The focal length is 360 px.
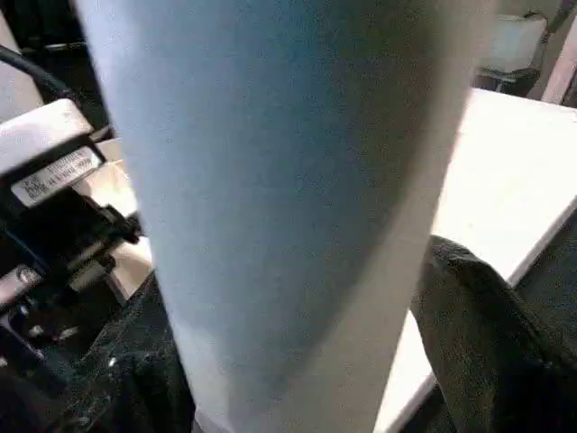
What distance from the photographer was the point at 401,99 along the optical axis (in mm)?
55

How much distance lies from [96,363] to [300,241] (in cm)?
4.0

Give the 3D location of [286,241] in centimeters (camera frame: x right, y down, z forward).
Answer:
(-0.1, 0.3, 6.2)

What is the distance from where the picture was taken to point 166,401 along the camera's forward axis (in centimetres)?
6.3

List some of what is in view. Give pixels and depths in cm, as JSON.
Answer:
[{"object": "leg", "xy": [279, 199], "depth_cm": 5.9}]

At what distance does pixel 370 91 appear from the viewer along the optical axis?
2.10 inches

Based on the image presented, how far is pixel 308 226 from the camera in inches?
2.41

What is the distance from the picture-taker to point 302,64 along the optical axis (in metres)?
0.051

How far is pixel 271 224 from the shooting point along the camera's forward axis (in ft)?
0.199

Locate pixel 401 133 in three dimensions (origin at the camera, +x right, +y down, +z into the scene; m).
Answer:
(0.018, -0.014, 0.057)

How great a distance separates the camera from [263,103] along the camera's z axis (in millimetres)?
52

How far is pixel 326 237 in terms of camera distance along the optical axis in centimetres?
6.2
